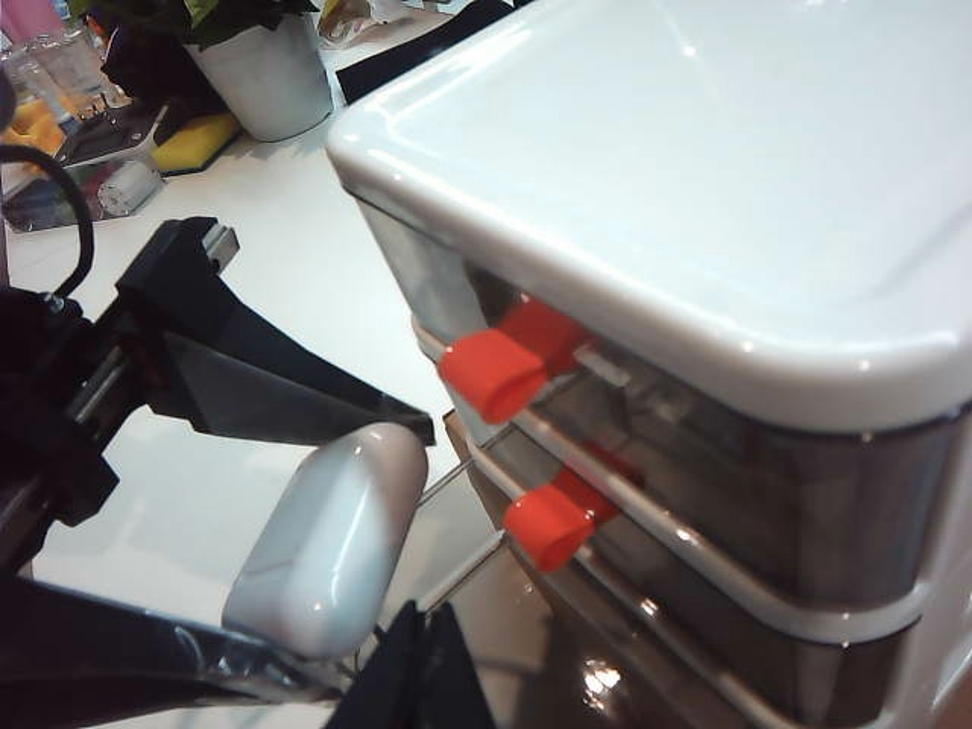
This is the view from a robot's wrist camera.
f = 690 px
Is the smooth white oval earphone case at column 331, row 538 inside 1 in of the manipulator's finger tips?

Nope.

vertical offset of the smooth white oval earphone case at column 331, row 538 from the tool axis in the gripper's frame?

Down: 1.2 in.

